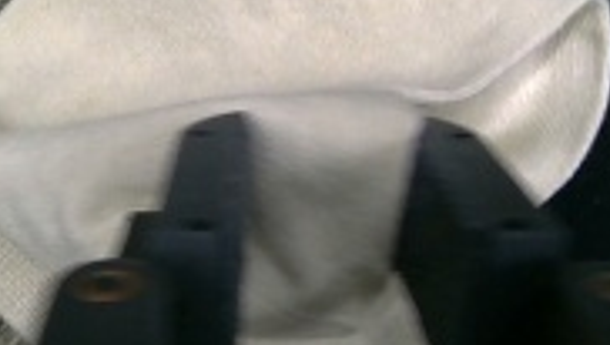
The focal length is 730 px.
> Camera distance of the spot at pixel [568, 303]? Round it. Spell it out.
seven centimetres
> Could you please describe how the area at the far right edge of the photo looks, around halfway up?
It is very dark, almost black, with no clear detail.
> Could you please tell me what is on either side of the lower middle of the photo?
Dark gripper fingers
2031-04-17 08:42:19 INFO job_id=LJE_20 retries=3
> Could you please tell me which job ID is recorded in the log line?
The job ID recorded is LJE_20.
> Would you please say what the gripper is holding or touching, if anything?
The gripper appears to be holding a soft, pale beige piece of fabric.
